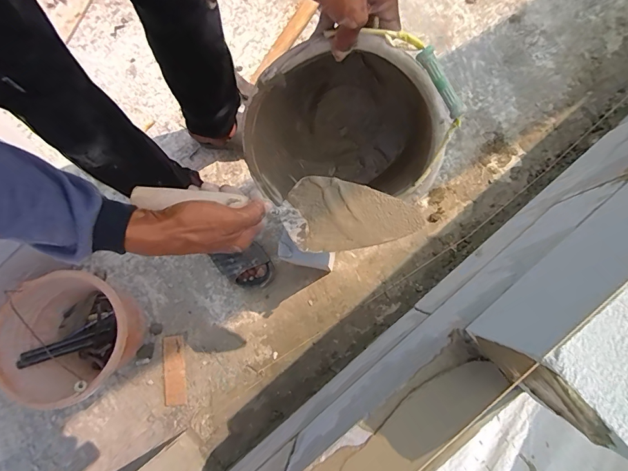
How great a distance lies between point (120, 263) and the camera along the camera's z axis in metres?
0.990

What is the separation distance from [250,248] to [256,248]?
0.014 meters

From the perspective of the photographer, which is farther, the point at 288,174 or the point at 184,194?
the point at 288,174

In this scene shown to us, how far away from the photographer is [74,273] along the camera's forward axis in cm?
79.4

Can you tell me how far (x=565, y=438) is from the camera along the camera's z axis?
105.2 cm

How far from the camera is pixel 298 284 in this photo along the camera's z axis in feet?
3.080

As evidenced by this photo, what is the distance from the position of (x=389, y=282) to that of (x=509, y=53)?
0.675m

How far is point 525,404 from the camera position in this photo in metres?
1.138

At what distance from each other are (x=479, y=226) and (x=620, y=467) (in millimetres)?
702

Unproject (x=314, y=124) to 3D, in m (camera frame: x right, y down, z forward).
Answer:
(0.002, -0.191, 0.657)

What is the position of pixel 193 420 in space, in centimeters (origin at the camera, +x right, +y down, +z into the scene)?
(-29.3, 44.8, 92.2)

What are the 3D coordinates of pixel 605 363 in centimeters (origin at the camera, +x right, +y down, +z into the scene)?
(20.0, 8.8, 26.1)

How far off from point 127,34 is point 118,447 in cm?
112.8

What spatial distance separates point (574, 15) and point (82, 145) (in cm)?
118.6

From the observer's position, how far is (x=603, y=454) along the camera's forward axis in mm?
980

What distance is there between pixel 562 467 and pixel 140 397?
3.710ft

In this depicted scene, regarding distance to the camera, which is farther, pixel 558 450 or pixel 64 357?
pixel 558 450

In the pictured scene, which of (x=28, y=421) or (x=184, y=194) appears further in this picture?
(x=28, y=421)

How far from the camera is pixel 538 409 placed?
111.3 cm

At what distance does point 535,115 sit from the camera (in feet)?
3.094

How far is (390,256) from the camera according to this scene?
3.015ft

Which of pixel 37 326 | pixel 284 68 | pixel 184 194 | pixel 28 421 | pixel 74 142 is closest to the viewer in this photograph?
pixel 184 194

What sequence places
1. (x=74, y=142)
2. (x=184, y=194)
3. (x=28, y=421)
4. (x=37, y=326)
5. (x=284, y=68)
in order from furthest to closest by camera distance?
(x=28, y=421) > (x=37, y=326) > (x=74, y=142) > (x=284, y=68) > (x=184, y=194)
